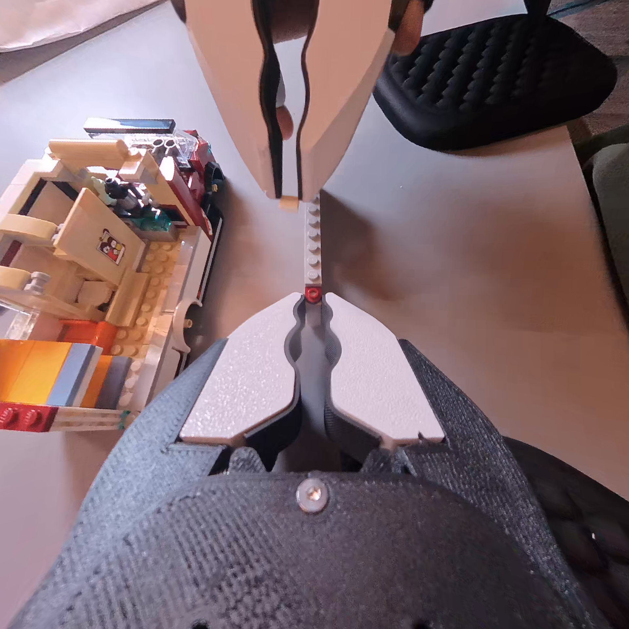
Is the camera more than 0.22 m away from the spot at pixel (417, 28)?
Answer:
No
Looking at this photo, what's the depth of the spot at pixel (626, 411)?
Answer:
I'd estimate 13.2 cm.
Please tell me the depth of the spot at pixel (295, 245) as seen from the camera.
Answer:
Depth: 18.0 cm.
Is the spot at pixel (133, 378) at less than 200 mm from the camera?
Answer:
Yes
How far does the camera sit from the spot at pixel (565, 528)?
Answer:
Its depth is about 10.1 cm.
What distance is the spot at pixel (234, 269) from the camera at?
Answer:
17.6 cm or so.
